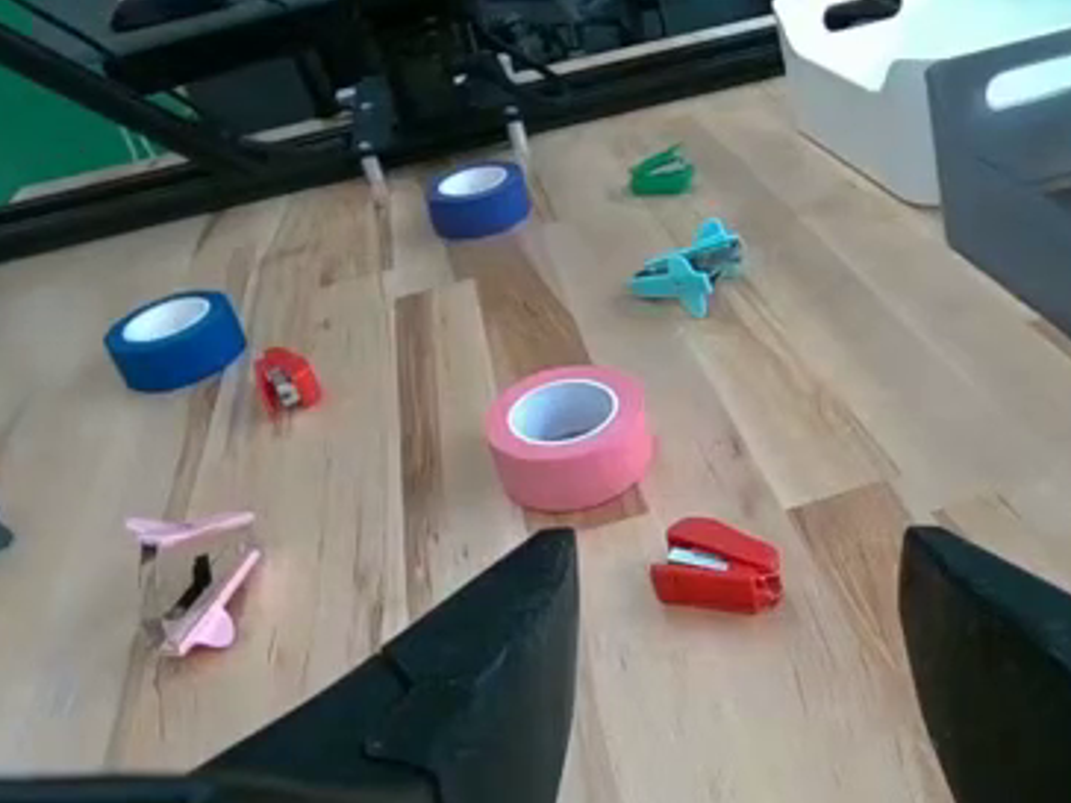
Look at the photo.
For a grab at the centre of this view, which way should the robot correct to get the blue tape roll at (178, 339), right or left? left
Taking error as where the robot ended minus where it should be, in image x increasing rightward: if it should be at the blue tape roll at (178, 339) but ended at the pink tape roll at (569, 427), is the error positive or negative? positive
